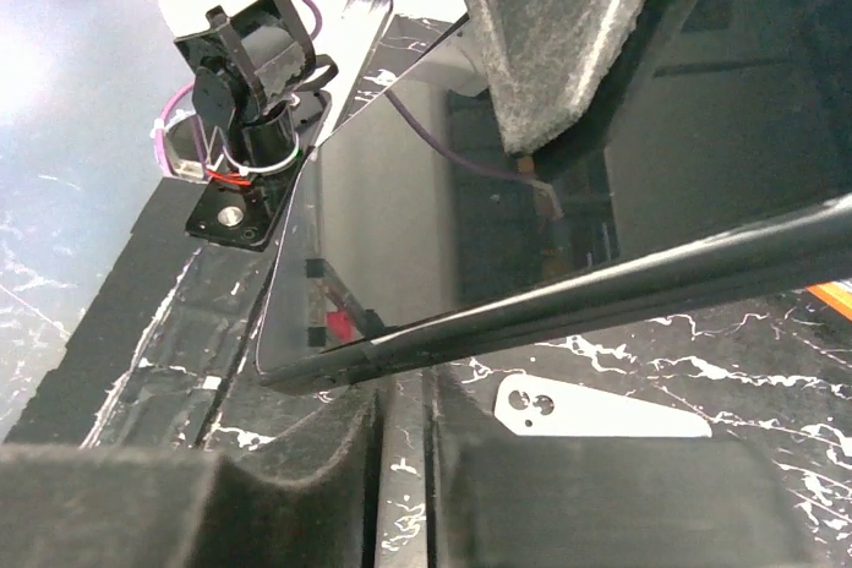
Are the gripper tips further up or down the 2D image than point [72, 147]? Down.
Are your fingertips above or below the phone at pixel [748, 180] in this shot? Below.
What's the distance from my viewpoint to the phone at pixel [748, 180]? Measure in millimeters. 54 millimeters.
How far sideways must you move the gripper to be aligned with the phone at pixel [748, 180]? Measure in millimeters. 39 millimeters right.
